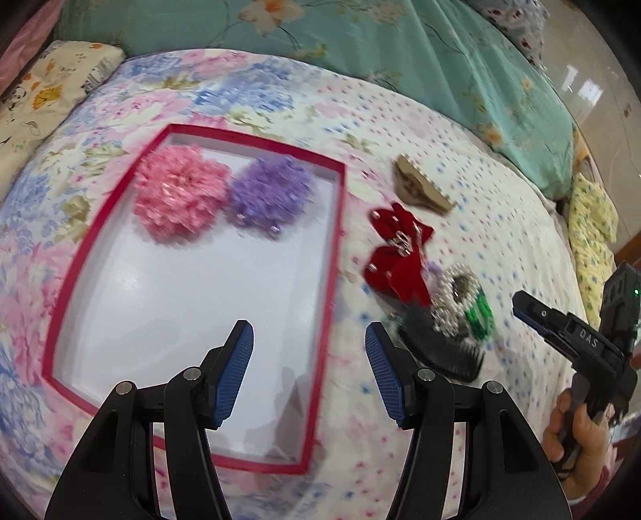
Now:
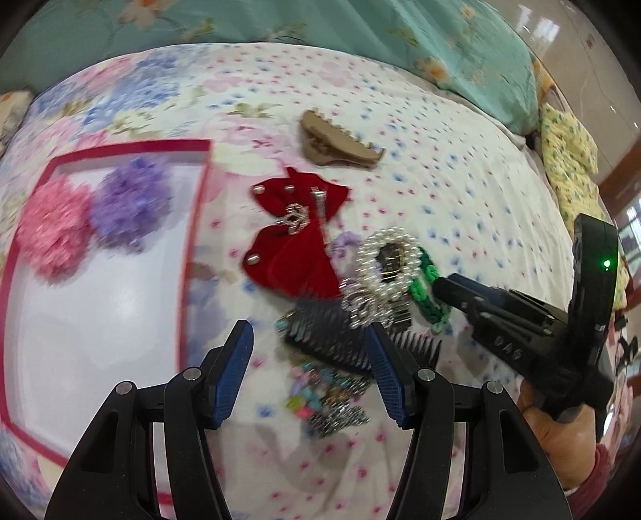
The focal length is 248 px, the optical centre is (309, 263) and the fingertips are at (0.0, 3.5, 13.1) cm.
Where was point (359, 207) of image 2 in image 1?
[436, 244]
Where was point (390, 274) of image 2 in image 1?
[458, 297]
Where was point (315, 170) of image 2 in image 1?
[408, 208]
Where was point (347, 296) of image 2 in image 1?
[433, 307]
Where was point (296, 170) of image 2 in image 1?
[400, 206]
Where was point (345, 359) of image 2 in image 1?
[429, 355]
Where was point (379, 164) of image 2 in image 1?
[449, 213]
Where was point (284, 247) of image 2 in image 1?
[398, 264]
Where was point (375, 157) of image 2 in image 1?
[449, 207]
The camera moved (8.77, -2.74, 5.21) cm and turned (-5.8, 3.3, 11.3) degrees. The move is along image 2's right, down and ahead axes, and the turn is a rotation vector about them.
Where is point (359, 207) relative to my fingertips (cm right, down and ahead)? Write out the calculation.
Same point in image 1: (436, 244)
Lens distortion: too large to triangulate
Depth ≈ 24.1 cm
Right of the camera ≈ 5.0 cm
Down from the camera ≈ -5.7 cm
Offset = (right, down, depth) - fingertips = (5.0, -5.7, 24.1) - (0.0, 3.5, 13.1) = (5.0, -9.2, 11.0) cm
Is that point where the fingertips would close? no
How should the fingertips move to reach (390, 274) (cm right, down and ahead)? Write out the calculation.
Same point in image 1: (458, 297)
Lens distortion: too large to triangulate
Depth ≈ 19.8 cm
Right of the camera ≈ 6.8 cm
Down from the camera ≈ 0.9 cm
Offset = (right, down, depth) - fingertips = (6.8, 0.9, 19.8) - (0.0, 3.5, 13.1) = (6.8, -2.6, 6.7) cm
Is that point where the fingertips would close? no
